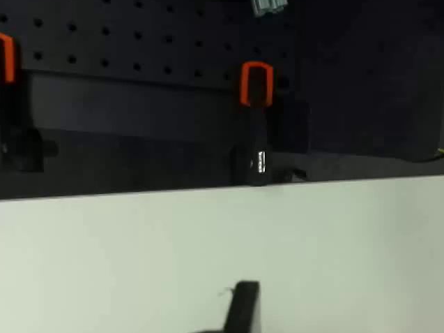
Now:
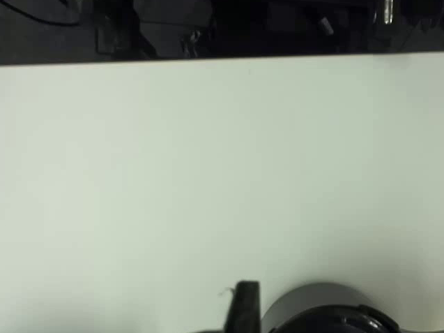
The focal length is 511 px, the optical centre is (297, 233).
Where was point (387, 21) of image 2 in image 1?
[260, 170]
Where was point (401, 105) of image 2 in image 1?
[276, 227]
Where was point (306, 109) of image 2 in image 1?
[196, 234]
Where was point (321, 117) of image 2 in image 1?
[210, 240]
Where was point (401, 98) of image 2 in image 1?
[276, 222]
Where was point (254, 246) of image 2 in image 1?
out of view
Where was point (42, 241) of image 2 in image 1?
out of view
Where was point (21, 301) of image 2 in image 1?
out of view
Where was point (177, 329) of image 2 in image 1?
out of view
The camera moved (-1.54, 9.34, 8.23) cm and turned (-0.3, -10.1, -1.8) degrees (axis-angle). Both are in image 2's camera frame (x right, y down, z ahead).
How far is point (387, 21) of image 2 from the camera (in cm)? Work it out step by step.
Match in image 1: (260, 170)
Lens distortion: small
With the camera's turn undone = (260, 170) rotated by (0.3, 10.1, 1.8) degrees = (352, 167)
Shift in y = 167 − 21 = 146 px
Pixels from centre = 167 − 233 = -66 px
Depth = (focal length × move down − pixels from centre × move ahead) / shift = (511 × 9.34 − (-66) × 8.23) / 146 = (4772.74 − (-543.18)) / 146 = 5315.92 / 146 = 36.4 cm
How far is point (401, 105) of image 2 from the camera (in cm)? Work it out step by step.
Match in image 1: (276, 227)
Lens distortion: small
With the camera's turn undone = (276, 227) rotated by (0.3, 10.1, 1.8) degrees = (367, 225)
Shift in y = 225 − 105 = 120 px
Pixels from centre = 225 − 233 = -8 px
Depth = (focal length × move down − pixels from centre × move ahead) / shift = (511 × 9.34 − (-8) × 8.23) / 120 = (4772.74 − (-65.84)) / 120 = 4838.58 / 120 = 40.3 cm
